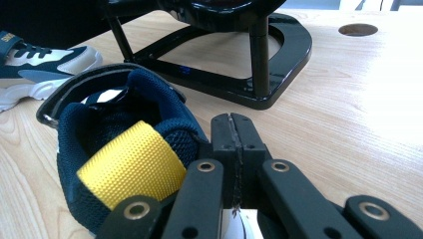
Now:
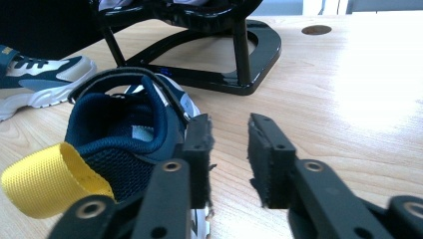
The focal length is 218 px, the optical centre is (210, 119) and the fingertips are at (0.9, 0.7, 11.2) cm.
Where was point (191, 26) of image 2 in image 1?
[199, 23]
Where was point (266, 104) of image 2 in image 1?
[285, 124]
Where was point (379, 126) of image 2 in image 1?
out of view
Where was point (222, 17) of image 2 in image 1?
[237, 14]
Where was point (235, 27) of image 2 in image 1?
[253, 27]
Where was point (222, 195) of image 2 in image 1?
out of view
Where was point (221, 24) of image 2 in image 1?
[236, 22]
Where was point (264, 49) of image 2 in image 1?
[290, 51]
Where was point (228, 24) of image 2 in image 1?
[244, 23]
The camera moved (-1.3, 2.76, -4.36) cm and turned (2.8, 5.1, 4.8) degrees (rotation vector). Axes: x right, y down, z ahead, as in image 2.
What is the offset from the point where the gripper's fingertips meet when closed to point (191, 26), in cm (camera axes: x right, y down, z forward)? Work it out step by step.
In image 1: (199, 23)
Lens distortion: small
Corrected for the turn = (199, 23) rotated by (-2.8, -5.1, -4.8) degrees = (172, 37)
Parallax in x = 172 − 191 = -19 px
Pixels from centre = 172 − 210 = -38 px
Depth = (focal length × move right − pixels from centre × move ahead) ÷ parallax = (218 × (-1.3) − (-38) × (-4.36)) ÷ (-19) = (-283.4 − 165.68) ÷ (-19) = -449.08 ÷ (-19) = 23.6 cm
Right of the camera = (x − centre x) × depth ÷ focal length = (191 − 210) × 23.6 ÷ 218 = -2.1 cm
Down from the camera = (y − centre y) × depth ÷ focal length = (26 − 119) × 23.6 ÷ 218 = -10.1 cm
Offset = (right, down, depth) − fingertips = (-2.1, -10.1, 23.6) − (0.9, 0.7, 11.2) = (-3.0, -10.8, 12.4) cm
Between the fingers? no
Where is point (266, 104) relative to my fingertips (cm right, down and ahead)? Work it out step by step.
In image 1: (285, 124)
Lens distortion: small
Corrected for the turn = (285, 124) rotated by (-2.8, -5.1, -4.8) degrees = (265, 129)
Parallax in y = 129 − 104 = 25 px
Pixels from centre = 129 − 119 = 10 px
Depth = (focal length × move down − pixels from centre × move ahead) ÷ parallax = (218 × 2.76 − 10 × (-4.36)) ÷ 25 = (601.68 − (-43.6)) ÷ 25 = 645.28 ÷ 25 = 25.8 cm
Right of the camera = (x − centre x) × depth ÷ focal length = (266 − 210) × 25.8 ÷ 218 = 6.6 cm
Down from the camera = (y − centre y) × depth ÷ focal length = (104 − 119) × 25.8 ÷ 218 = -1.8 cm
Offset = (right, down, depth) − fingertips = (6.6, -1.8, 25.8) − (0.9, 0.7, 11.2) = (5.7, -2.5, 14.6) cm
Between the fingers? no
